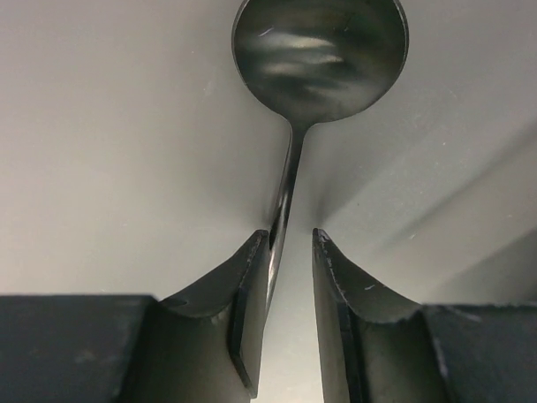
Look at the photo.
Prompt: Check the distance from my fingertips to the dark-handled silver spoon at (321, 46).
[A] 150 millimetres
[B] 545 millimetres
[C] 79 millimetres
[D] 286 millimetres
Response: [C] 79 millimetres

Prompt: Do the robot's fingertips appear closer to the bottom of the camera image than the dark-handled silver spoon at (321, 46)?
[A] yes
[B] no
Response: [A] yes

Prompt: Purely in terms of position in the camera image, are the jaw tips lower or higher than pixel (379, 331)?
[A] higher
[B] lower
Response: [A] higher

